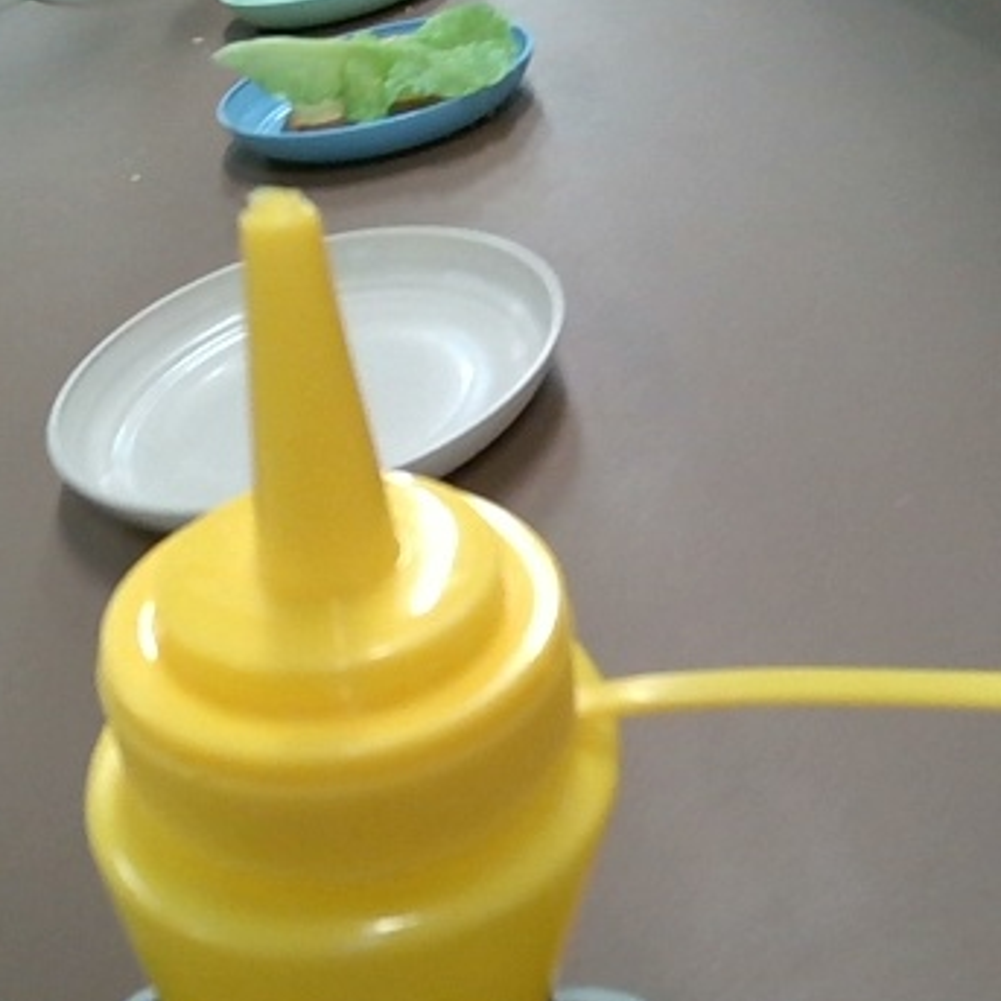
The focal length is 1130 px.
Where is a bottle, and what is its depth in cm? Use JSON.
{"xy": [354, 786], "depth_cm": 8.0}
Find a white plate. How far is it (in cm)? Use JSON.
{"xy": [450, 310], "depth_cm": 46.9}
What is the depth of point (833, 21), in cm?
68.9
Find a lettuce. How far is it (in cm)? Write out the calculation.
Position in the image: (360, 77)
Edge pixels: (263, 87), (514, 47)
Apparent span = sqrt((514 - 263)^2 + (87 - 47)^2) = 254 px
Real span ≈ 14.7 cm
Distance = focal length * real span / apparent span = 1130 * 14.7 / 254 = 65.4 cm
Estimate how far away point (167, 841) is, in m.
0.086
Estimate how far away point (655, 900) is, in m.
0.254
